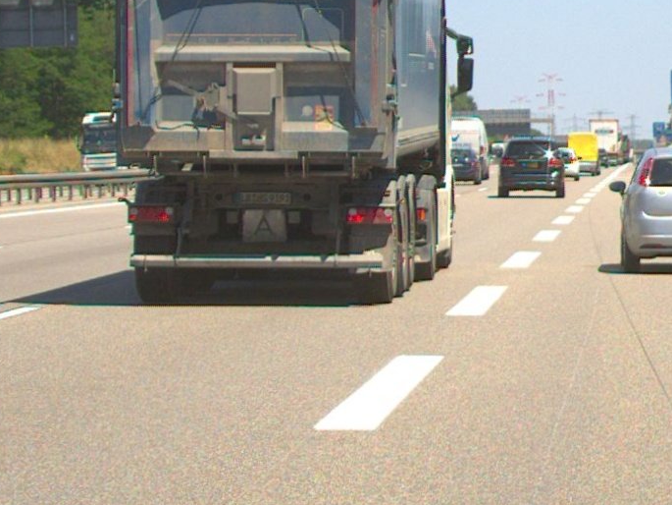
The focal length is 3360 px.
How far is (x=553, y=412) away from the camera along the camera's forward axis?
1865 cm

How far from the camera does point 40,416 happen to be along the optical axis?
18369 millimetres

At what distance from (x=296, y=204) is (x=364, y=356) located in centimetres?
678

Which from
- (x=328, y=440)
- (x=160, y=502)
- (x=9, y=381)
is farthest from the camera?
(x=9, y=381)

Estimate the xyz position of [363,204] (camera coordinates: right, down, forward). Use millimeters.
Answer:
(241, -421, 30016)

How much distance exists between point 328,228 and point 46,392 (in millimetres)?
15746

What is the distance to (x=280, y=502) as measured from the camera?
46.9ft

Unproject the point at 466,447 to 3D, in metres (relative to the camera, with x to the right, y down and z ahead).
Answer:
(0.64, 0.96, 16.64)

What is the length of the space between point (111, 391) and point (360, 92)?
9.61 metres

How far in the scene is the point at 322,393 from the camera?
2005cm

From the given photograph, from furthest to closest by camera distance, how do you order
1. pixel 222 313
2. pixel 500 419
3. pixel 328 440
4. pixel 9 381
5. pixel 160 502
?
pixel 222 313
pixel 9 381
pixel 500 419
pixel 328 440
pixel 160 502

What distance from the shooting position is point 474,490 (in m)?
14.7

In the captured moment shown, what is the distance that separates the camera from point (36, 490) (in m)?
14.6

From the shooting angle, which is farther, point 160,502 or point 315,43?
point 315,43

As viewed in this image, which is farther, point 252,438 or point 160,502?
point 252,438

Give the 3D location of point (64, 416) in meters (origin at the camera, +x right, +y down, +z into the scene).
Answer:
(-1.47, 0.88, 18.39)

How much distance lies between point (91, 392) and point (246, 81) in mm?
9443

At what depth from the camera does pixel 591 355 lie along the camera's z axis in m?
23.6

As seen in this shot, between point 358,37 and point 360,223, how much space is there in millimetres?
1769

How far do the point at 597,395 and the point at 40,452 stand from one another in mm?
4614

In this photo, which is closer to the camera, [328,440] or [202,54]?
[328,440]

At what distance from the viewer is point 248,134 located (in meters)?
29.4

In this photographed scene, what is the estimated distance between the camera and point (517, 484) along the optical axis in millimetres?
14906
